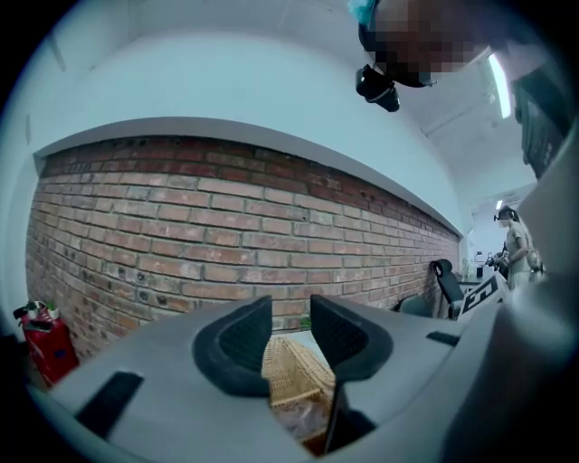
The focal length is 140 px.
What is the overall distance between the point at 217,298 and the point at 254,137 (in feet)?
1.763

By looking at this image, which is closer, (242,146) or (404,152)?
(242,146)

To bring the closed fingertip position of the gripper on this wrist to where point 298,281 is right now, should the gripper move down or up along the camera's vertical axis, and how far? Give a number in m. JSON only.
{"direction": "down", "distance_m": 0.127}

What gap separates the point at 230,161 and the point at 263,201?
197mm

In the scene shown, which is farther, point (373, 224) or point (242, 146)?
point (373, 224)

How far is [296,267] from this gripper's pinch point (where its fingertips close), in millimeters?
368

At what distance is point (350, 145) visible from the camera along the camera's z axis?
0.470 metres

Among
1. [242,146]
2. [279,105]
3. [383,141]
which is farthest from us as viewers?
[383,141]

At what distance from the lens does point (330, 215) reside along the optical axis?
55.0 centimetres

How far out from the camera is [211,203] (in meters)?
0.407

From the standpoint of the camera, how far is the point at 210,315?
0.229ft

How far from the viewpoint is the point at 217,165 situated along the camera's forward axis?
427 mm

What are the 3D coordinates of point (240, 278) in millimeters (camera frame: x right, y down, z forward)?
(-156, 150, 405)

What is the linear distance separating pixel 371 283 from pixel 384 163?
0.587m

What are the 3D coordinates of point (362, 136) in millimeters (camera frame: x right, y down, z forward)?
(340, -445, 518)

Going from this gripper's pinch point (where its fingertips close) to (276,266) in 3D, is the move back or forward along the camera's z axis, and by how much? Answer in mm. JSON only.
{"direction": "forward", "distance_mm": 338}

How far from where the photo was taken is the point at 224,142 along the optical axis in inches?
17.43

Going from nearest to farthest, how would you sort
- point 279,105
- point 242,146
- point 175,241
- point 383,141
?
point 175,241
point 279,105
point 242,146
point 383,141

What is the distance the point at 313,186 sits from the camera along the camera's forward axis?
0.542 meters

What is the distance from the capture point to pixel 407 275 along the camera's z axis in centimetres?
70.4

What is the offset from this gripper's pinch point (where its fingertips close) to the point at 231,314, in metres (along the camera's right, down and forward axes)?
(-0.045, 0.000, -0.035)

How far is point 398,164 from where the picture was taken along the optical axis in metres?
0.607

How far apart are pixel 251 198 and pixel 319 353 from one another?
537mm

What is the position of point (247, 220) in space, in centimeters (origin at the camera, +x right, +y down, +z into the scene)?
(-14.0, -3.5, 43.9)

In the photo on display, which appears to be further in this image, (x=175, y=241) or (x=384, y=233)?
(x=384, y=233)

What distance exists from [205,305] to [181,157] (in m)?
0.518

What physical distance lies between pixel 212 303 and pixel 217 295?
0.033 m
